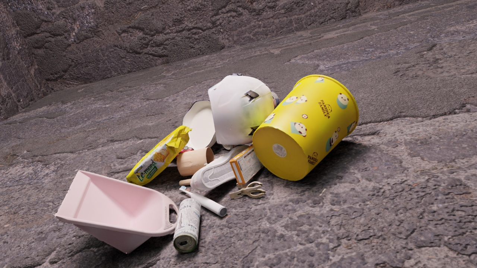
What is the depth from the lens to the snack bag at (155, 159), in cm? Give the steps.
Edge pixels: (130, 183), (191, 128)
Real size parallel to the image plane ≈ 27.4 cm
Apparent size = sqrt((191 - 130)^2 + (183 - 128)^2) = 82 px
Focal length ≈ 340 px
Depth = focal length * real size / apparent size = 340 * 27.4 / 82 = 113.6 cm
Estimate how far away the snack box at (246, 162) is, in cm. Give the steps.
Edge pixels: (239, 153), (251, 178)
Real size parallel to the image plane ≈ 8.3 cm
Apparent size = sqrt((251 - 239)^2 + (178 - 153)^2) = 28 px
Depth = focal length * real size / apparent size = 340 * 8.3 / 28 = 100.8 cm
